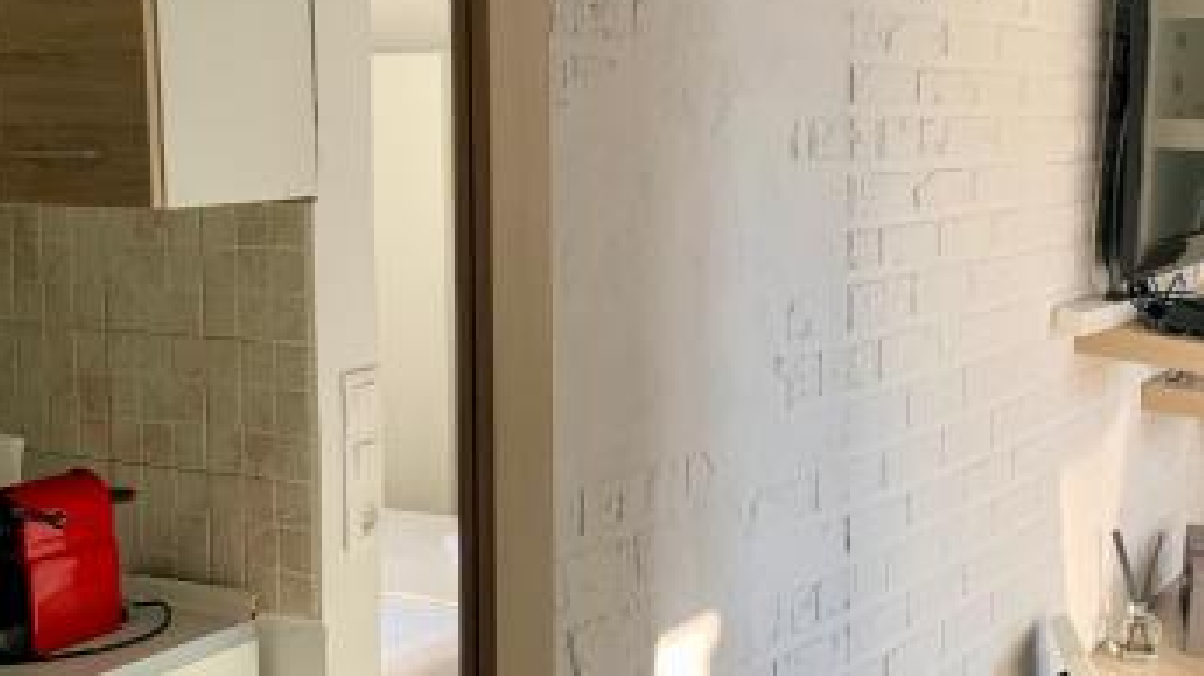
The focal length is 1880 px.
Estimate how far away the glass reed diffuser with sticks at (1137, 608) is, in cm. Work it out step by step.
Opposite edges: (1123, 532), (1123, 654)
Real span: about 20.4 cm
Apparent span = 654 - 532 = 122 px
Distance from the camera = focal length * real span / apparent span = 1880 * 20.4 / 122 = 314.4 cm
